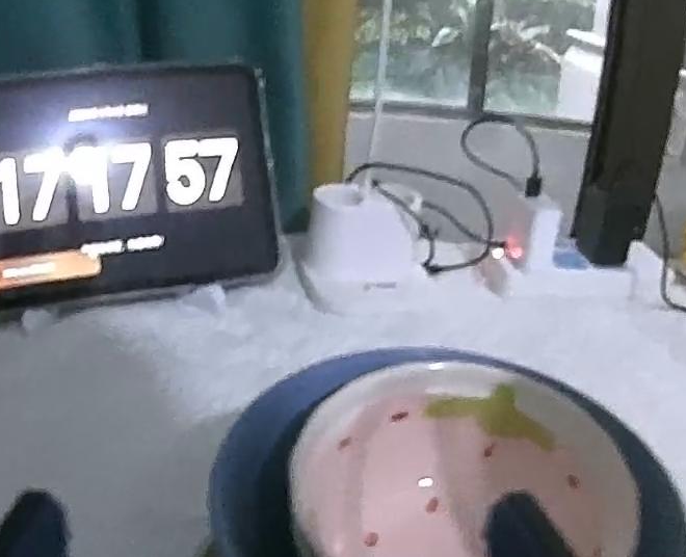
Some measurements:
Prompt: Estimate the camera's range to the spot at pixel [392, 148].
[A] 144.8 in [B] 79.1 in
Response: B

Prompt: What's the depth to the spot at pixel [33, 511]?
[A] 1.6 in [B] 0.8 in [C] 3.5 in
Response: C

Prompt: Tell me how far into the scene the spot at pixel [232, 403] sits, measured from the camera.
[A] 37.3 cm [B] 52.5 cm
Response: A

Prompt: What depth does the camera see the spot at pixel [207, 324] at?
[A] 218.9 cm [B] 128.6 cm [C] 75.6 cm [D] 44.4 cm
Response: D

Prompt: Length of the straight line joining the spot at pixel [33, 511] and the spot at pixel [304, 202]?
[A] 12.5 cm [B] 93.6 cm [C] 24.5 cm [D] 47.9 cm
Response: D

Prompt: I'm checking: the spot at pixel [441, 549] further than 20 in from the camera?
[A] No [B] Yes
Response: A

